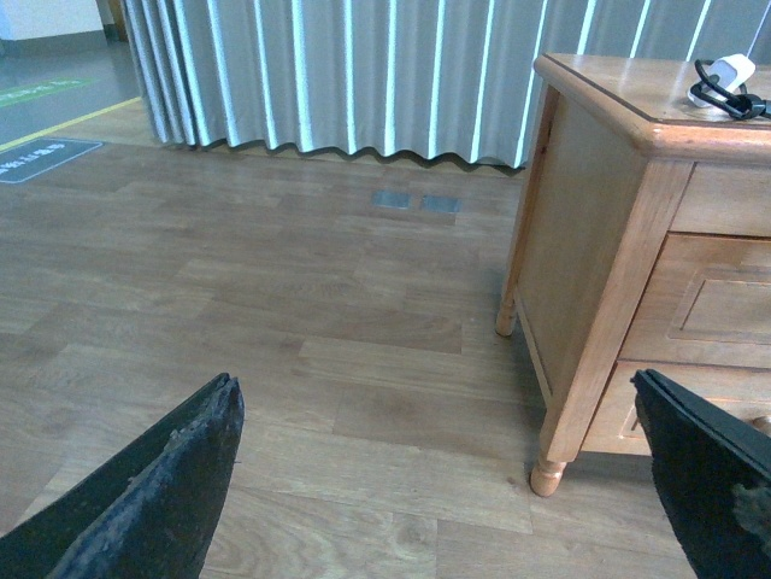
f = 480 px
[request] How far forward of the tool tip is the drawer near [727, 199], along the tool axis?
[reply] Close to 30.9 centimetres.
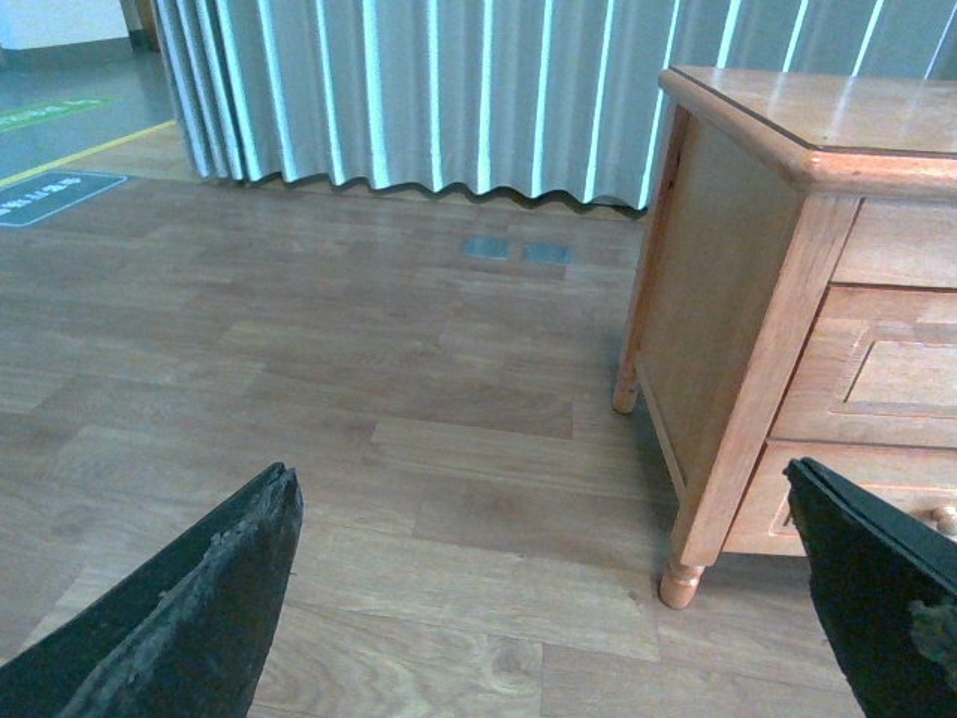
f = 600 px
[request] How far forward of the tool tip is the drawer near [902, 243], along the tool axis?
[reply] Close to 30.9 centimetres.
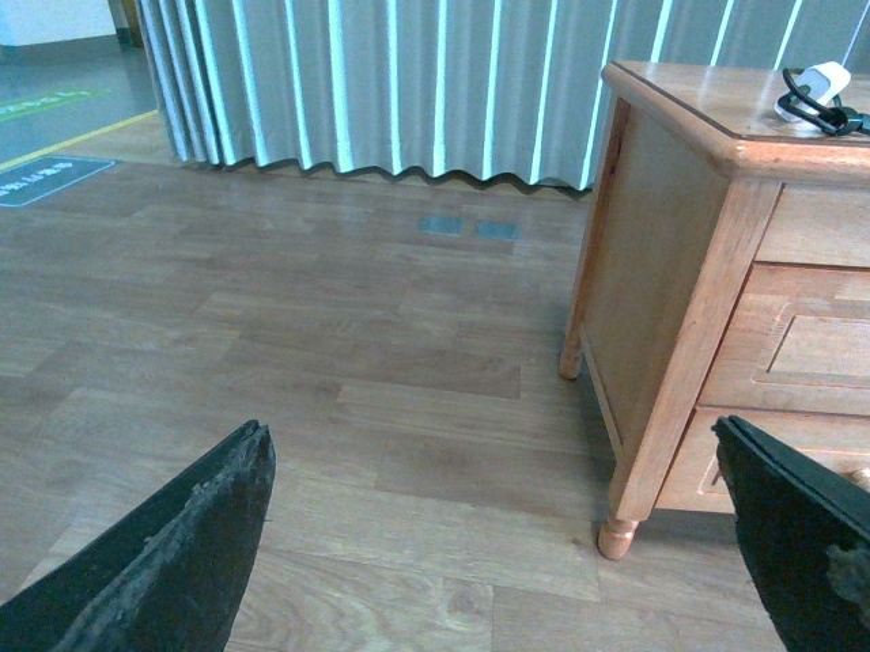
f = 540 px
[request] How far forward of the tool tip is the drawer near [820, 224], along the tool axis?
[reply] Close to 31.0 centimetres.
